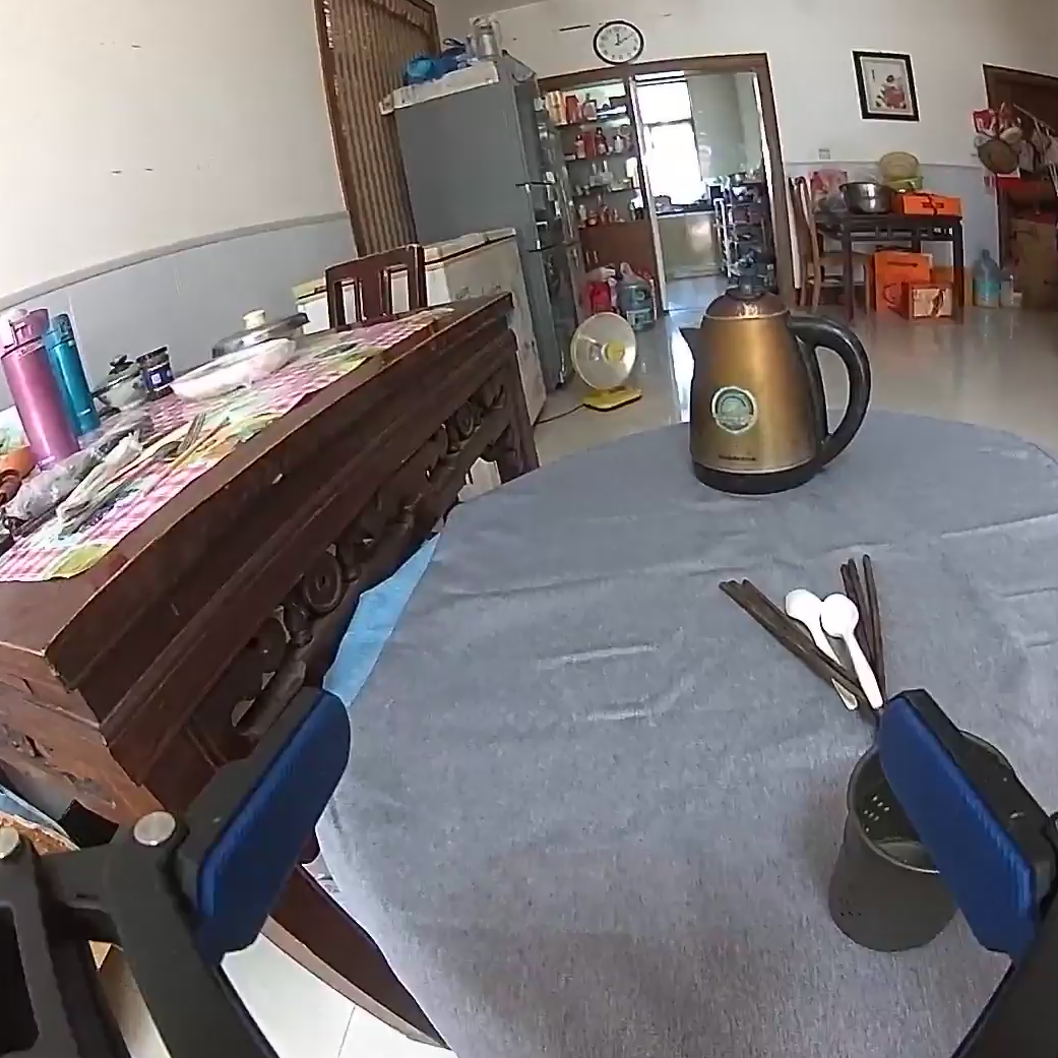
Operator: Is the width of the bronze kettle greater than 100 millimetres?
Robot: yes
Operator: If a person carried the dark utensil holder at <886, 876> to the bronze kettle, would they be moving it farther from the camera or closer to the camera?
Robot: farther
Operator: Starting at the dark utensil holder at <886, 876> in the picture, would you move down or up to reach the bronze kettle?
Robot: up
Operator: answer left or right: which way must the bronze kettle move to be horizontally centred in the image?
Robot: left
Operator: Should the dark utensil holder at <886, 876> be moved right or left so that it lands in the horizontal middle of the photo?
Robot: left
